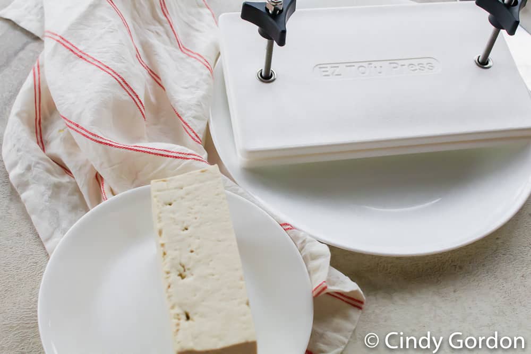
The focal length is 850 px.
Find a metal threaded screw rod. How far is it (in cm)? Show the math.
Position in the image: (268, 60)
Endpoints: (266, 79), (271, 39)
Span in pixels = √((271 − 266)² + (79 − 39)²) = 40 px
Actual span ≈ 2.7 cm
Distance from the camera = focal length × actual span / span in pixels = 850 × 2.7 / 40 = 57.4 cm
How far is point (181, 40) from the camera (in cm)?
63.3
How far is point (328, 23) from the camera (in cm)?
62.1
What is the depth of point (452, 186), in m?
0.587
